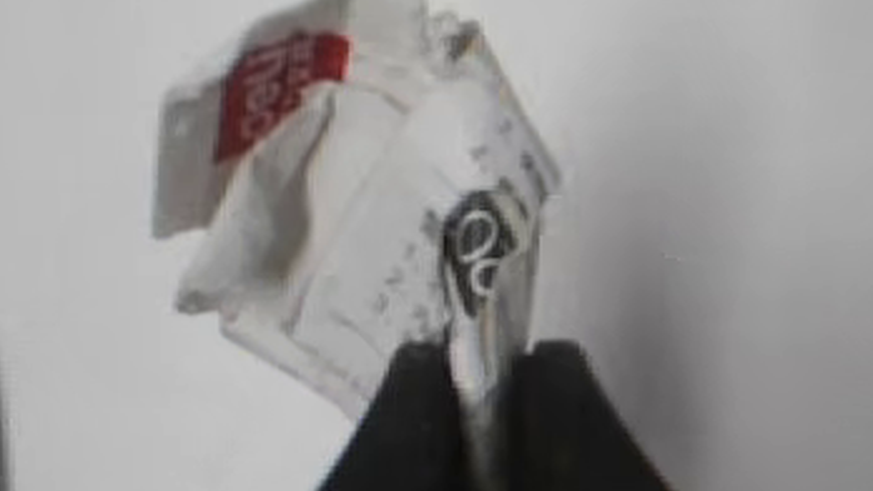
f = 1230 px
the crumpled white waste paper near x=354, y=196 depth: 13.7 centimeters
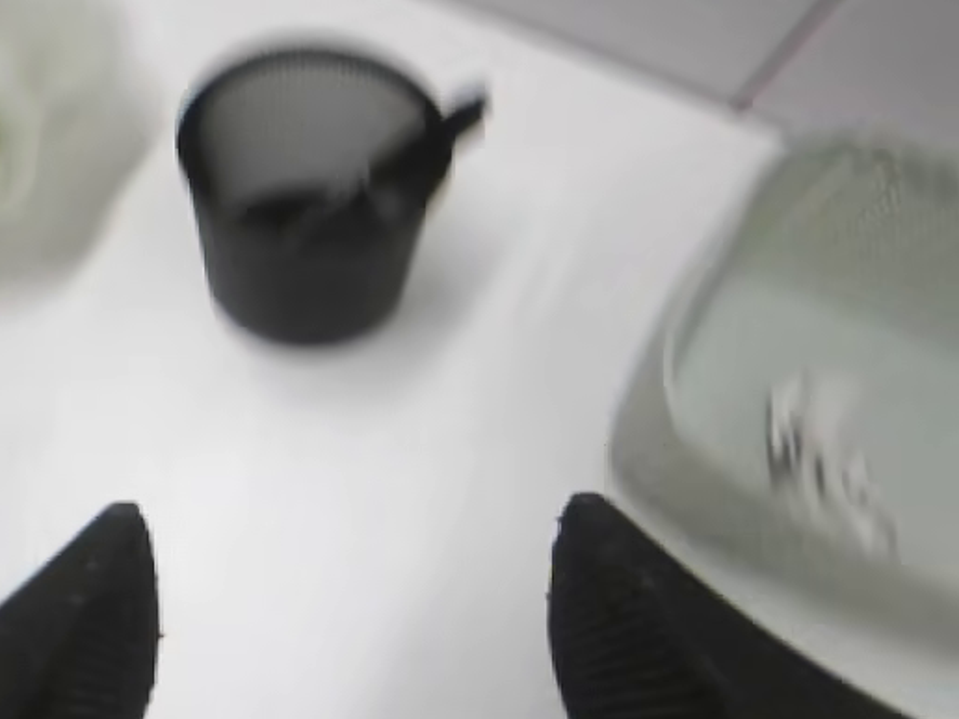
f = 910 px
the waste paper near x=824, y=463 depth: 33.1 centimeters
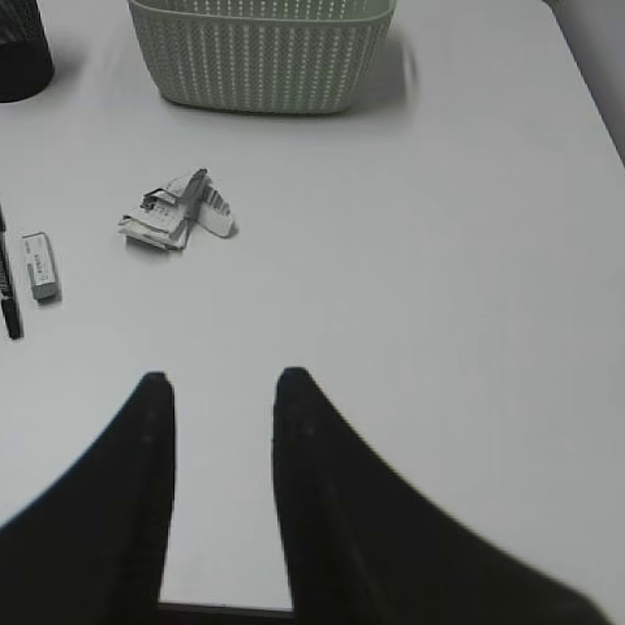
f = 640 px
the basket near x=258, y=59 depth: 46.7 centimeters
